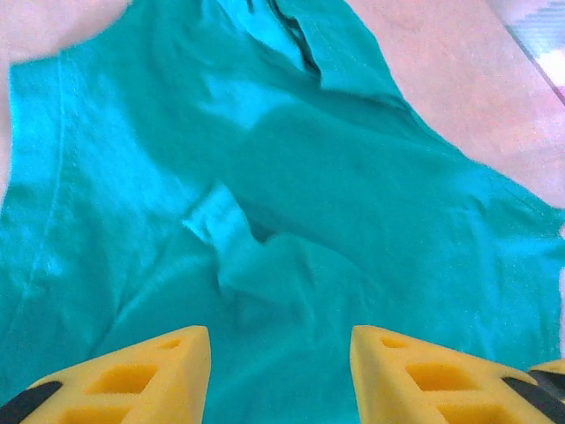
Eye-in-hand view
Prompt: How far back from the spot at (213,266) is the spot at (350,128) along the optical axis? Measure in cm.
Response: 7.2cm

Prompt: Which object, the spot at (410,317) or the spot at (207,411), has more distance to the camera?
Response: The spot at (410,317)

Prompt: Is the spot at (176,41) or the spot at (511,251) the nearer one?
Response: The spot at (176,41)

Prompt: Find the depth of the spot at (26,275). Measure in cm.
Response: 13.4cm

